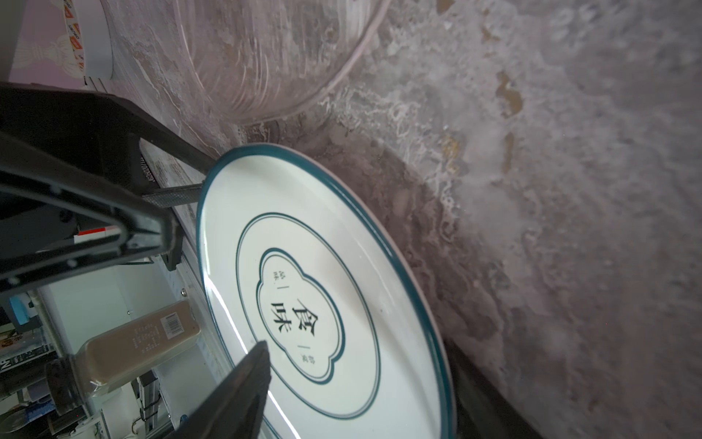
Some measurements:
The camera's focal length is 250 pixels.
With respect to the fingers, the pale plate at (308, 279) is located on the left.
The approach depth from the fingertips to the pale plate at (308, 279) is about 3.3 centimetres.
